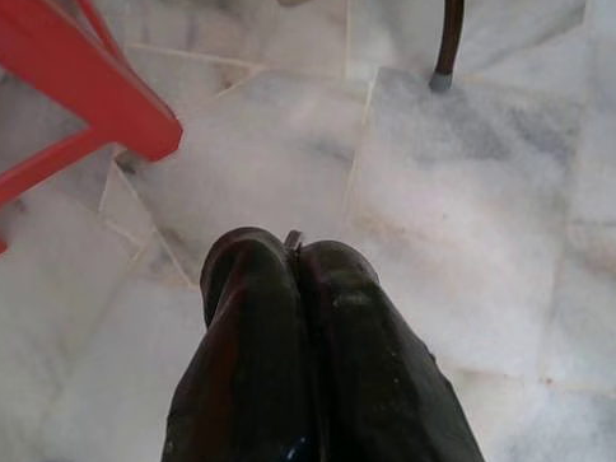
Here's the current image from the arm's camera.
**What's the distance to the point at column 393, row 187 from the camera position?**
It's roughly 66.3 centimeters from the lens.

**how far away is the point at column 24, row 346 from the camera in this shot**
64.7 centimeters from the camera.

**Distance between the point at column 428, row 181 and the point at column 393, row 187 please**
I'd say 4.5 centimeters.

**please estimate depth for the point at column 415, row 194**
That's 66.1 centimeters.

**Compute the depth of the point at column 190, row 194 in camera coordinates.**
Somewhere near 66.8 centimeters.

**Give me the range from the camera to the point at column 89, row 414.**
Depth: 63.2 centimeters.

